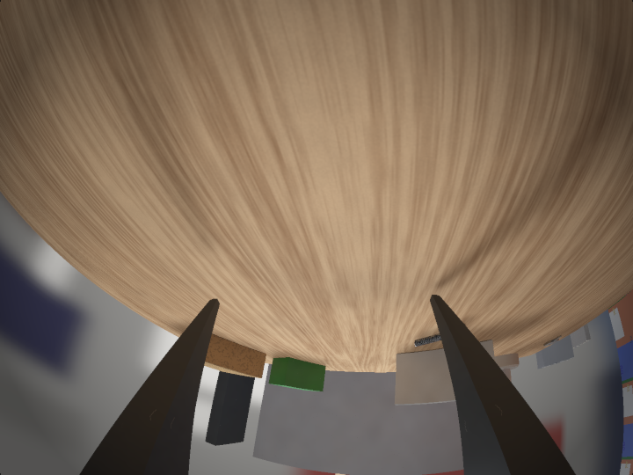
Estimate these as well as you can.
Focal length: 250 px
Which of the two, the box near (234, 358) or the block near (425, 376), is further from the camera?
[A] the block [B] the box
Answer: [B] the box
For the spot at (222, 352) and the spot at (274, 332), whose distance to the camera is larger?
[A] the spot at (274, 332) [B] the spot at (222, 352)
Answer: [B] the spot at (222, 352)
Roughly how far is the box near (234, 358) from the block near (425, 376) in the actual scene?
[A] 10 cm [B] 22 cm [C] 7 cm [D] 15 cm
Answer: [B] 22 cm
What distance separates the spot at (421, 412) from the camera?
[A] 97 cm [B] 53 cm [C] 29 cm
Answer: [B] 53 cm
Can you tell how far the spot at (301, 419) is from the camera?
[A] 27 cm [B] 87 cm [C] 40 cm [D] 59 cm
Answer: [D] 59 cm
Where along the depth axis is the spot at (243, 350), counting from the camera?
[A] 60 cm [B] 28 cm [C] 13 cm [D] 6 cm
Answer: [B] 28 cm
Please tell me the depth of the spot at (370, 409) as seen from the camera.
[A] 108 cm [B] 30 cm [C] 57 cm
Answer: [C] 57 cm
